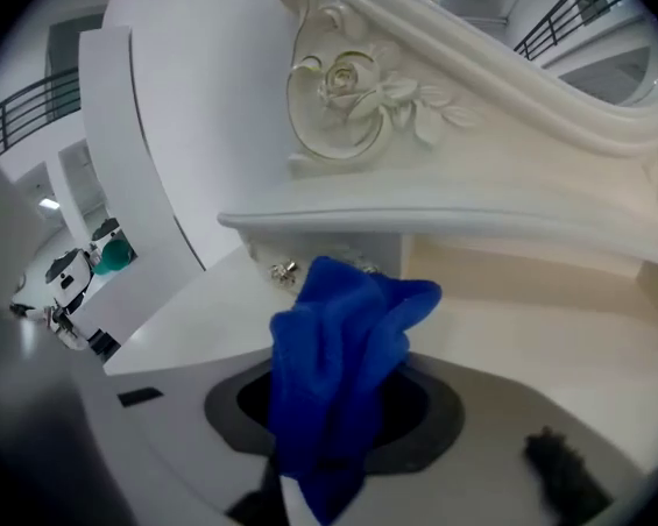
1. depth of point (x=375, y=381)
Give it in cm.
6.9
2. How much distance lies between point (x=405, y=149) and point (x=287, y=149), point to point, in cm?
19.0
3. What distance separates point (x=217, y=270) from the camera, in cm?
26.1
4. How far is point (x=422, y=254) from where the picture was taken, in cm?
18.6
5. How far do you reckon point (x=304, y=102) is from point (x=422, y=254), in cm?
22.3
